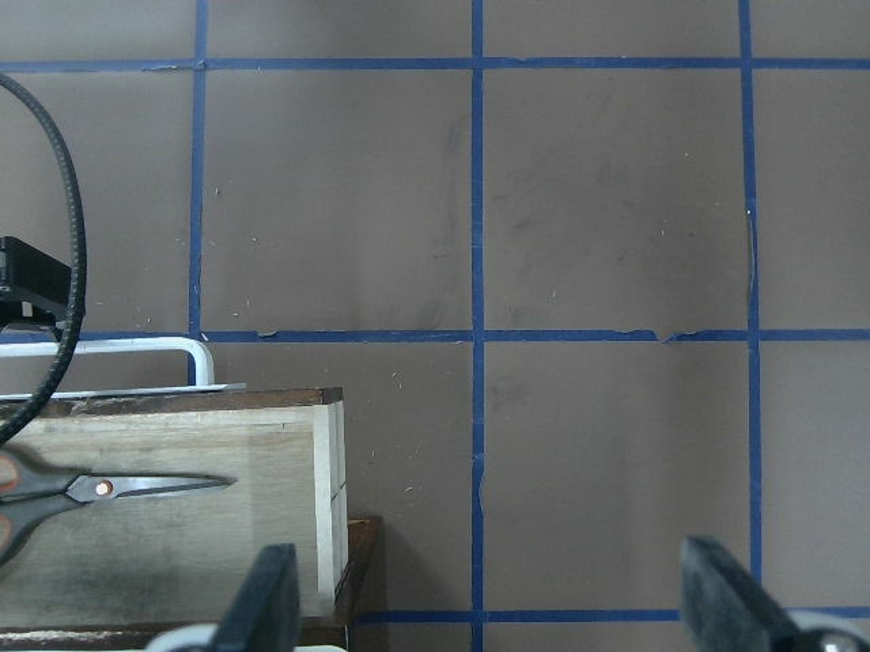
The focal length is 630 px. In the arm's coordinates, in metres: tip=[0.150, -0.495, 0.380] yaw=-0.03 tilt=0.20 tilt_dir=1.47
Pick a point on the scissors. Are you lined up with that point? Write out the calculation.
Scissors: pixel (37, 489)
Spot straight below the gripper: (451, 438)
Error right in the picture ~ -0.237 m
Error up in the picture ~ -0.010 m
Picture right, in the arm's axes = (cos(yaw), sin(yaw)) = (cos(-0.03), sin(-0.03)) = (1.000, -0.030)
Picture up, in the arm's axes = (-sin(yaw), cos(yaw)) = (0.030, 1.000)
Move = error right * picture right + error up * picture up = -0.237 * (1.000, -0.030) + (-0.010) * (0.030, 1.000) = (-0.237, -0.003) m
Target = tip + move = (0.150, -0.495) + (-0.237, -0.003) = (-0.087, -0.498) m
Length of the move = sqrt((-0.237)**2 + (-0.003)**2) = 0.237 m
Lined up (within 0.02 m)? 0.237 >= 0.02, so no
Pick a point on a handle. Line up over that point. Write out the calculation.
Handle: pixel (19, 515)
Spot straight below the gripper: (451, 438)
Error right in the picture ~ -0.244 m
Error up in the picture ~ -0.024 m
Picture right, in the arm's axes = (cos(yaw), sin(yaw)) = (cos(-0.03), sin(-0.03)) = (1.000, -0.030)
Picture up, in the arm's axes = (-sin(yaw), cos(yaw)) = (0.030, 1.000)
Move = error right * picture right + error up * picture up = -0.244 * (1.000, -0.030) + (-0.024) * (0.030, 1.000) = (-0.245, -0.017) m
Target = tip + move = (0.150, -0.495) + (-0.245, -0.017) = (-0.095, -0.512) m
Length of the move = sqrt((-0.245)**2 + (-0.017)**2) = 0.246 m
Lined up to begin with (within 0.02 m)? 0.246 >= 0.02, so no
